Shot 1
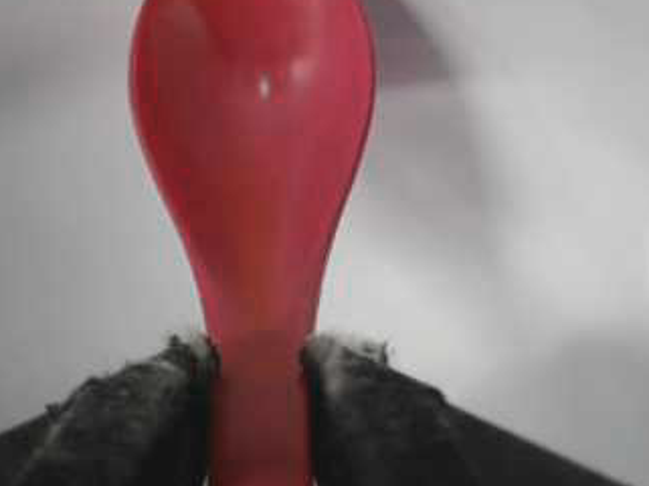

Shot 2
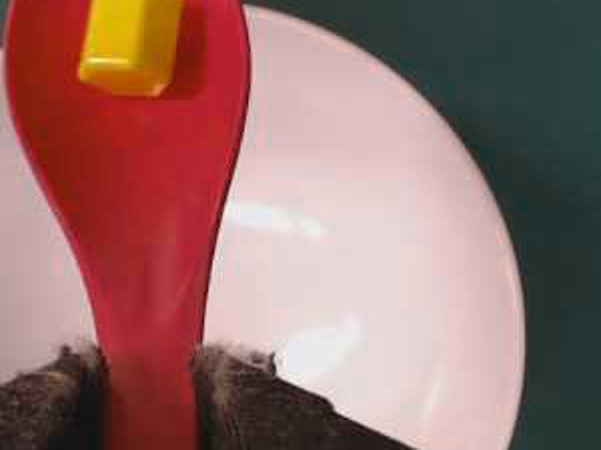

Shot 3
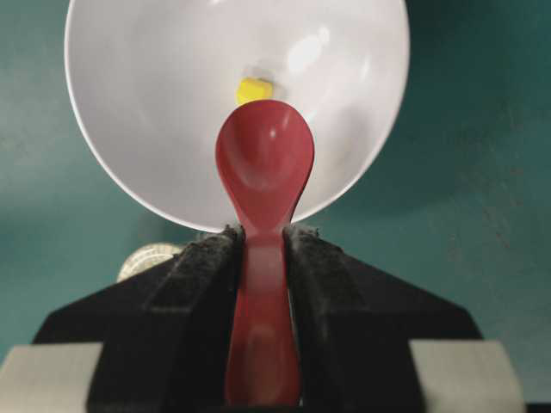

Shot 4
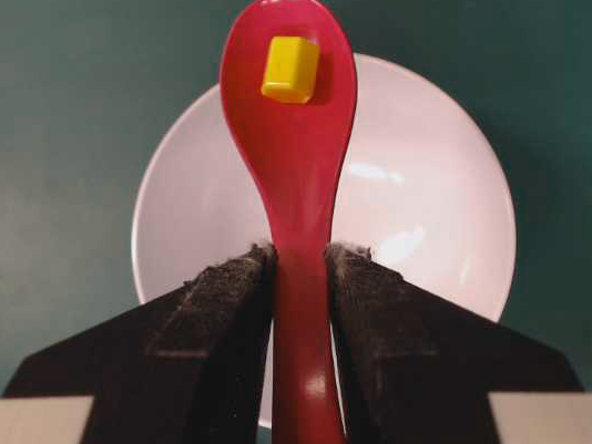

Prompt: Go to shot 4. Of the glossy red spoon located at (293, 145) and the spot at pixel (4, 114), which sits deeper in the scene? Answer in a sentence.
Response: Of the glossy red spoon located at (293, 145) and the spot at pixel (4, 114), the more distant from the viewpoint is the spot at pixel (4, 114).

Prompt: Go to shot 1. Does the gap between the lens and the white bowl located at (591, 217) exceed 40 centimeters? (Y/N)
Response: N

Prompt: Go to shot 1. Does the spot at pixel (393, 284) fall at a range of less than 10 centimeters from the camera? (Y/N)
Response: N

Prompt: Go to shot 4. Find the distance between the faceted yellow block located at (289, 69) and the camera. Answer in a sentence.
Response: Measured from the camera, the faceted yellow block located at (289, 69) is 16.7 centimeters away.

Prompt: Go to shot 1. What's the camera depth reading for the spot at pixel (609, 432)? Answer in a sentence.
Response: Measured from the camera, the spot at pixel (609, 432) is 19.0 centimeters away.

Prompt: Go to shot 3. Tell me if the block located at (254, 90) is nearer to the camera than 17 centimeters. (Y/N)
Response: N

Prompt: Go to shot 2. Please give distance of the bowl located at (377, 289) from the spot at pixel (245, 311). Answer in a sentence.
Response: As the crow flies, the bowl located at (377, 289) to the spot at pixel (245, 311) is 3.6 centimeters.

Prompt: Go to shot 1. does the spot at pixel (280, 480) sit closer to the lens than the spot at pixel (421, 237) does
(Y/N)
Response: Y

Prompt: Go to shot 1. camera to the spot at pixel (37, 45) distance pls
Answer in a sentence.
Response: The spot at pixel (37, 45) has a depth from the camera of 22.1 centimeters.

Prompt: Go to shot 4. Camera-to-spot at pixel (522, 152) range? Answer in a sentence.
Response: The z-distance from the camera to the spot at pixel (522, 152) is 33.9 centimeters.

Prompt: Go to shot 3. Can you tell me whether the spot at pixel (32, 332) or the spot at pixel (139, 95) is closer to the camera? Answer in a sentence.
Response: The spot at pixel (32, 332) and the spot at pixel (139, 95) differ in depth, and the closer of them is the spot at pixel (139, 95).

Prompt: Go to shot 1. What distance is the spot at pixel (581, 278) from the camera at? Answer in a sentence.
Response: The distance from the camera to the spot at pixel (581, 278) is 20.6 centimeters.

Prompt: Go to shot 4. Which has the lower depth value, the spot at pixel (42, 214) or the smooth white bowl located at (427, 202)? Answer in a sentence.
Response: Of the two, the spot at pixel (42, 214) and the smooth white bowl located at (427, 202), the one nearest the camera is the smooth white bowl located at (427, 202).

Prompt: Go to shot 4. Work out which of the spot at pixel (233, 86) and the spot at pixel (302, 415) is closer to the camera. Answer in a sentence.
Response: Weighing the spot at pixel (233, 86) against the spot at pixel (302, 415) for camera distance, the nearer is the spot at pixel (302, 415).

